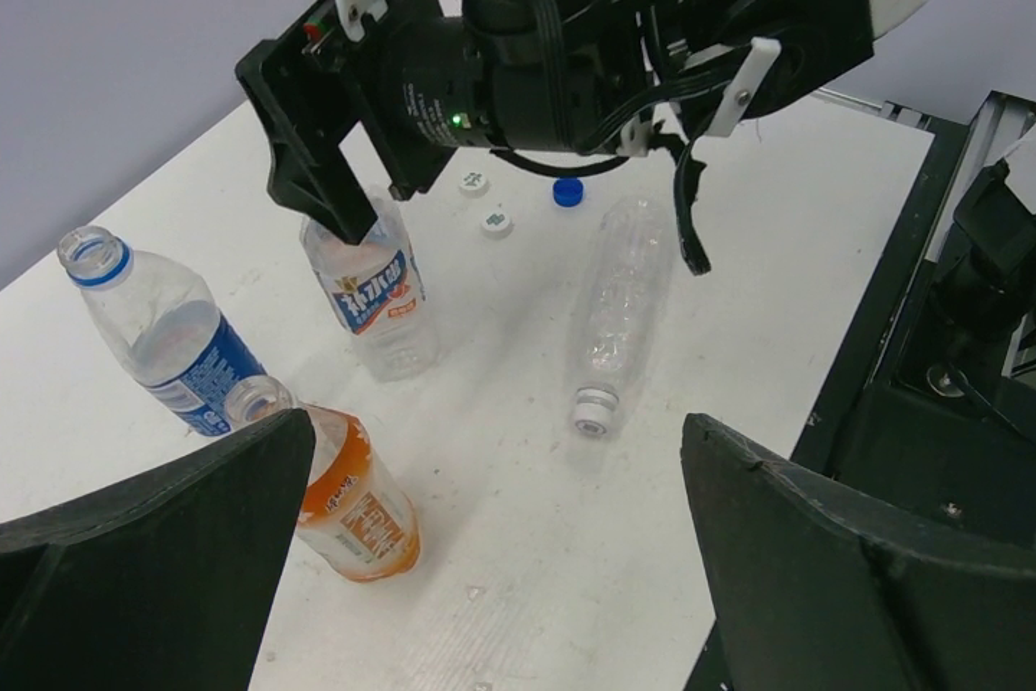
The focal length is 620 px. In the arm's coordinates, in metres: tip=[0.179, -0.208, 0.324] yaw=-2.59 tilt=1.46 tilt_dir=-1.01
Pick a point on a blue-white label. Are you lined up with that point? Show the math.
Blue-white label: pixel (190, 395)
Where the gripper would land if lowered straight down: (528, 635)
Gap right in the picture ~ -0.209 m
Gap up in the picture ~ 0.119 m
Picture right, in the arm's axes = (cos(yaw), sin(yaw)) = (cos(-2.59), sin(-2.59)) = (-0.852, -0.524)
Picture up, in the arm's axes = (-sin(yaw), cos(yaw)) = (0.524, -0.852)
Move = gap right * picture right + gap up * picture up = -0.209 * (-0.852, -0.524) + 0.119 * (0.524, -0.852) = (0.240, 0.008) m
Goal = tip + move = (0.179, -0.208) + (0.240, 0.008) = (0.419, -0.200) m
Distance to move = sqrt(0.240**2 + 0.008**2) = 0.240 m
Lined up (within 0.02 m)? 0.240 >= 0.02, so no
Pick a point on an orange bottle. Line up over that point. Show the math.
Orange bottle: pixel (356, 511)
Where the gripper would land if lowered straight down: (528, 635)
Gap right in the picture ~ -0.087 m
Gap up in the picture ~ 0.040 m
Picture right, in the arm's axes = (cos(yaw), sin(yaw)) = (cos(-2.59), sin(-2.59)) = (-0.852, -0.524)
Picture up, in the arm's axes = (-sin(yaw), cos(yaw)) = (0.524, -0.852)
Move = gap right * picture right + gap up * picture up = -0.087 * (-0.852, -0.524) + 0.040 * (0.524, -0.852) = (0.095, 0.012) m
Goal = tip + move = (0.179, -0.208) + (0.095, 0.012) = (0.274, -0.196) m
Distance to move = sqrt(0.095**2 + 0.012**2) = 0.096 m
Lined up already (within 0.02 m)? 0.096 >= 0.02, so no
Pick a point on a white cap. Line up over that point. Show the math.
White cap: pixel (593, 416)
Where the gripper would land if lowered straight down: (528, 635)
Gap right in the picture ~ 0.049 m
Gap up in the picture ~ 0.146 m
Picture right, in the arm's axes = (cos(yaw), sin(yaw)) = (cos(-2.59), sin(-2.59)) = (-0.852, -0.524)
Picture up, in the arm's axes = (-sin(yaw), cos(yaw)) = (0.524, -0.852)
Move = gap right * picture right + gap up * picture up = 0.049 * (-0.852, -0.524) + 0.146 * (0.524, -0.852) = (0.035, -0.150) m
Goal = tip + move = (0.179, -0.208) + (0.035, -0.150) = (0.214, -0.358) m
Distance to move = sqrt(0.035**2 + (-0.150)**2) = 0.154 m
Lined up already (within 0.02 m)? 0.154 >= 0.02, so no
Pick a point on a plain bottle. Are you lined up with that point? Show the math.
Plain bottle: pixel (619, 308)
Where the gripper would land if lowered straight down: (528, 635)
Gap right in the picture ~ 0.079 m
Gap up in the picture ~ 0.265 m
Picture right, in the arm's axes = (cos(yaw), sin(yaw)) = (cos(-2.59), sin(-2.59)) = (-0.852, -0.524)
Picture up, in the arm's axes = (-sin(yaw), cos(yaw)) = (0.524, -0.852)
Move = gap right * picture right + gap up * picture up = 0.079 * (-0.852, -0.524) + 0.265 * (0.524, -0.852) = (0.072, -0.267) m
Goal = tip + move = (0.179, -0.208) + (0.072, -0.267) = (0.251, -0.475) m
Distance to move = sqrt(0.072**2 + (-0.267)**2) = 0.277 m
Lined up (within 0.02 m)? 0.277 >= 0.02, so no
